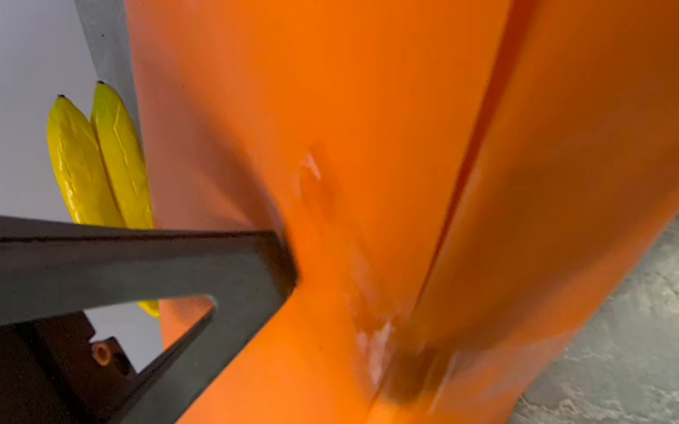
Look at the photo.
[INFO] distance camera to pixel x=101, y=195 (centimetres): 50
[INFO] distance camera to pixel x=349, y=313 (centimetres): 11
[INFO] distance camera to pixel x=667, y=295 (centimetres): 13
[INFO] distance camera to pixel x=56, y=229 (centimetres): 14
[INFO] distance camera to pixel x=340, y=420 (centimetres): 13
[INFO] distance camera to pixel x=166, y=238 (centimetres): 13
